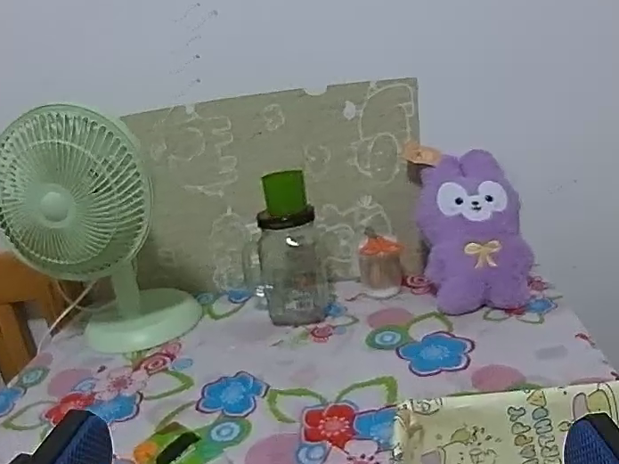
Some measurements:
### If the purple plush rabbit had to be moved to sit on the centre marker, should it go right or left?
Left.

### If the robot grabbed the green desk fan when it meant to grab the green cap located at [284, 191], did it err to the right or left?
Left.

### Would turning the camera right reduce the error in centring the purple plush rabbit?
Yes.

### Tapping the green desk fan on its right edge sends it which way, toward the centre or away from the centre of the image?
Away from the centre.

